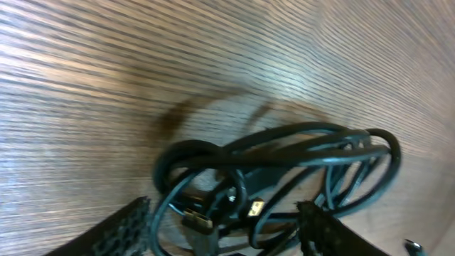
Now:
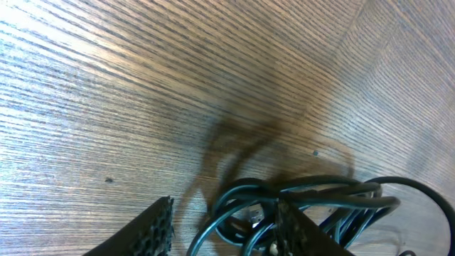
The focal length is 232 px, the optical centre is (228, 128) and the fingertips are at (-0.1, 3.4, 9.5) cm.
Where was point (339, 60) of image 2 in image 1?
[273, 17]
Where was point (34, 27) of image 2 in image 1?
out of view
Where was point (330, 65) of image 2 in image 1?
[262, 25]
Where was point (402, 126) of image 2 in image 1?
[364, 86]
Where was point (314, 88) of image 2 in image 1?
[249, 55]
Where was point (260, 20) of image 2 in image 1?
out of view
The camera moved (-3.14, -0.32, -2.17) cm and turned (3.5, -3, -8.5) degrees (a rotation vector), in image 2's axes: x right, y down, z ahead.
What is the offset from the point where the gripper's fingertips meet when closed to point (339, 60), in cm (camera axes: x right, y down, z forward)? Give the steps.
Same point in image 1: (273, 17)
Lens distortion: small
With the camera's turn undone = (273, 17) rotated by (-3.5, 3, 8.5) degrees = (299, 41)
Parallax in x = 299 − 339 = -40 px
Pixels from centre = 299 − 228 = 71 px
Depth = (focal length × move right − pixels from centre × move ahead) / parallax = (232 × (-3.14) − 71 × (-2.17)) / (-40) = (-728.48 − (-154.07)) / (-40) = -574.41 / (-40) = 14.4 cm
Right of the camera = (x − centre x) × depth / focal length = (339 − 228) × 14.4 / 232 = 6.9 cm
Down from the camera = (y − centre y) × depth / focal length = (60 − 128) × 14.4 / 232 = -4.2 cm
From the fingertips = (right, down, depth) − fingertips = (6.9, -4.2, 14.4) − (-0.1, 3.4, 9.5) = (7.0, -7.6, 4.9) cm
Would the fingertips close on that exact spot? no
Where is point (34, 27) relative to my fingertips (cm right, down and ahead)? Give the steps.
Same point in image 1: out of view, so can't triangulate
Estimated depth ≈ 7.8 cm
Right of the camera = (x − centre x) × depth / focal length = (34 − 228) × 7.8 / 232 = -6.5 cm
Down from the camera = (y − centre y) × depth / focal length = (27 − 128) × 7.8 / 232 = -3.4 cm
From the fingertips = (right, down, depth) − fingertips = (-6.5, -3.4, 7.8) − (-0.1, 3.4, 9.5) = (-6.4, -6.8, -1.7) cm
Would the fingertips close on that exact spot? no
